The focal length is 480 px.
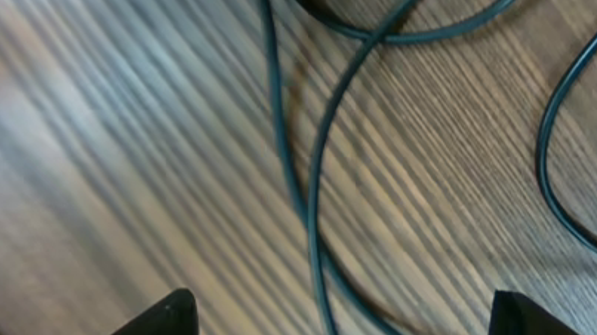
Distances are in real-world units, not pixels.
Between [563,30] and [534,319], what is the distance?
9.3 cm

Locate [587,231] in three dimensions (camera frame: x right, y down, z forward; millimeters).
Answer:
(93, 21, 146)

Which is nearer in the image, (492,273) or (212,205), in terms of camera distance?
(492,273)

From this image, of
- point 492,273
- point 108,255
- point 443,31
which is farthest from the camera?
point 108,255

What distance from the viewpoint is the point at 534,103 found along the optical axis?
14.0 cm

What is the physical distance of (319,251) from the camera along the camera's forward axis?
0.18m

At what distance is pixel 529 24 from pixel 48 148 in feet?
0.61

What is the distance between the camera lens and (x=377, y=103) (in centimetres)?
15.5

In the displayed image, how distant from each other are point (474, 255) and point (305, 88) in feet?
0.27

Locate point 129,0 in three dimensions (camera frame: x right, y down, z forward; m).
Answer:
(-0.059, -0.059, 0.172)

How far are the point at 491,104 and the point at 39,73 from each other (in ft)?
0.55

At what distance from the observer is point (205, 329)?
20.8 cm

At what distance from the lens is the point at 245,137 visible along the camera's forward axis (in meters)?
0.17

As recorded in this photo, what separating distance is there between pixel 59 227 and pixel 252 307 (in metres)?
0.09

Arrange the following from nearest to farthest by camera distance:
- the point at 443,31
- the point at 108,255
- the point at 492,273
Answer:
the point at 443,31 < the point at 492,273 < the point at 108,255

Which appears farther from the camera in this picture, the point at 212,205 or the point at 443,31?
the point at 212,205

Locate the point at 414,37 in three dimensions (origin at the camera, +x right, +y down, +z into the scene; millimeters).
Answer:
(36, -40, 144)

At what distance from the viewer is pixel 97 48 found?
0.598 feet

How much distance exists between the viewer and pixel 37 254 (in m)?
0.22

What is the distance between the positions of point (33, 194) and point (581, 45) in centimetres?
21.5

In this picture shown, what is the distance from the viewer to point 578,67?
131 mm

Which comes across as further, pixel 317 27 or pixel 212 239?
pixel 212 239

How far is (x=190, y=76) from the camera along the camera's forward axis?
0.17 metres
